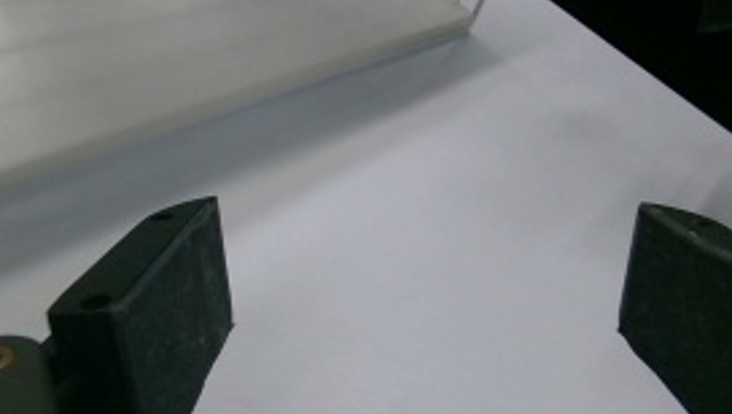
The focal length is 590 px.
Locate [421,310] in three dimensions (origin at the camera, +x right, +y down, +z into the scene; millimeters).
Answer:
(26, 48, 267)

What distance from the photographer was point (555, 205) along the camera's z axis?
348 millimetres

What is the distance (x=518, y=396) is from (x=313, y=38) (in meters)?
0.238

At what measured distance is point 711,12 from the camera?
0.994 feet

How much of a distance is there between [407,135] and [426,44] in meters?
0.100

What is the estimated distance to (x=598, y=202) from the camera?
363 millimetres

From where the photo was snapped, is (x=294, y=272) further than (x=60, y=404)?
Yes

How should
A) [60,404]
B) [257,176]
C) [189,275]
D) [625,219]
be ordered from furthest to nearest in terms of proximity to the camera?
[625,219], [257,176], [189,275], [60,404]

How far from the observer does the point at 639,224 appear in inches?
4.03

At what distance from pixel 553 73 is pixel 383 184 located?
0.700 feet

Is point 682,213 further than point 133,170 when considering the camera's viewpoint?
No

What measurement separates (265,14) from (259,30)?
1.7 centimetres

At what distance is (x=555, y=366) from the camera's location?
267mm

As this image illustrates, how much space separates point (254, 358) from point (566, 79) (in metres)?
0.343

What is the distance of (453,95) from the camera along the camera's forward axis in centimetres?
39.3

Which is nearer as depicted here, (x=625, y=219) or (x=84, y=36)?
(x=84, y=36)

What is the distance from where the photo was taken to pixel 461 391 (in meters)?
0.243

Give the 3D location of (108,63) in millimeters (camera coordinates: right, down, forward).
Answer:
(-126, -70, 298)

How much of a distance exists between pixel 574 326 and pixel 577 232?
7.0cm

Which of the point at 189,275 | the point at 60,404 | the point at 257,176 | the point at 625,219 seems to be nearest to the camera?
the point at 60,404

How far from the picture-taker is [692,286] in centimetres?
8.8

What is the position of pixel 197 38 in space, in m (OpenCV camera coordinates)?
(-0.092, -0.091, 0.331)

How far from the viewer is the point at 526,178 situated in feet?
1.169
